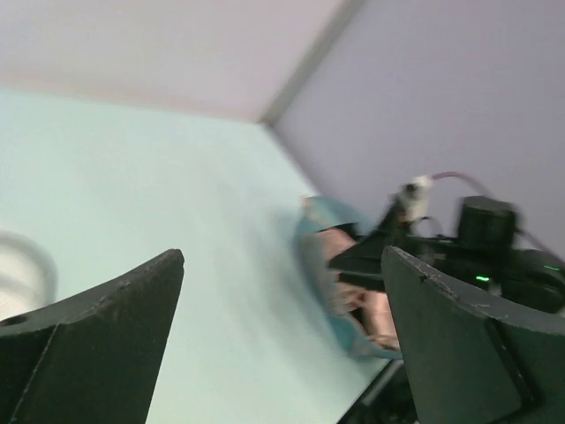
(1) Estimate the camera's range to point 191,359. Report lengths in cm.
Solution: 42.5 cm
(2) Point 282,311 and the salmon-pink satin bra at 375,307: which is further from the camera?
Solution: the salmon-pink satin bra at 375,307
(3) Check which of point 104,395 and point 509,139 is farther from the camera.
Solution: point 509,139
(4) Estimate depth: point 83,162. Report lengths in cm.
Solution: 53.2 cm
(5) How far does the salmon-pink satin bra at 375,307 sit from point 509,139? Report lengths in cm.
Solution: 45.0 cm
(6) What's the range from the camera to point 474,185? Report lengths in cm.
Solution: 76.2 cm
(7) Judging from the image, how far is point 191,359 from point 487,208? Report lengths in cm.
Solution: 40.8 cm
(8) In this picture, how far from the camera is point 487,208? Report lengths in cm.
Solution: 41.5 cm
